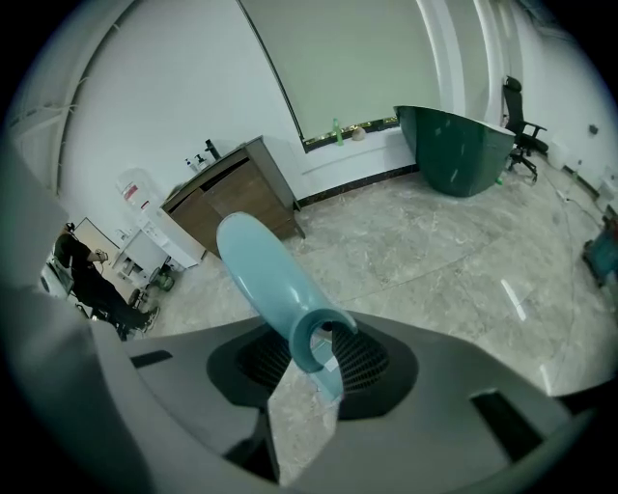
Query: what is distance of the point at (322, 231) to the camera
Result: The picture puts the point at (322, 231) at a depth of 114.8 centimeters.
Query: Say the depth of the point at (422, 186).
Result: Along the camera's viewing axis, the point at (422, 186) is 109.4 centimeters out.
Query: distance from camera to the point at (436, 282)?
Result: The estimated depth of the point at (436, 282) from the camera is 60.4 centimeters.
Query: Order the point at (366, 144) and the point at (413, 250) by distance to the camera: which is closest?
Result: Between the point at (366, 144) and the point at (413, 250), the one more in the foreground is the point at (413, 250).
